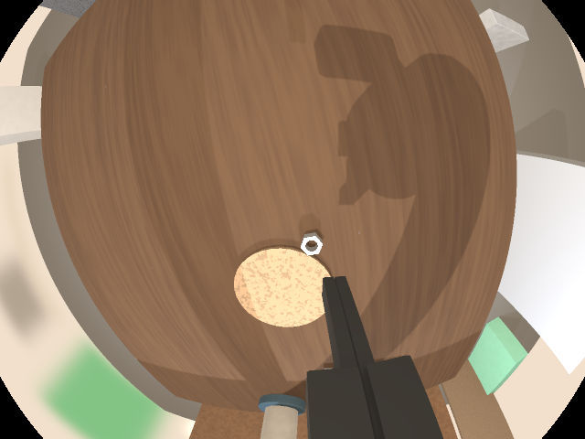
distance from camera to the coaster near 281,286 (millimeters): 188
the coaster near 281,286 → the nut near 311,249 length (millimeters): 48
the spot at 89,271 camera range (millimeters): 228
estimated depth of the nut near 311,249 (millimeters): 174
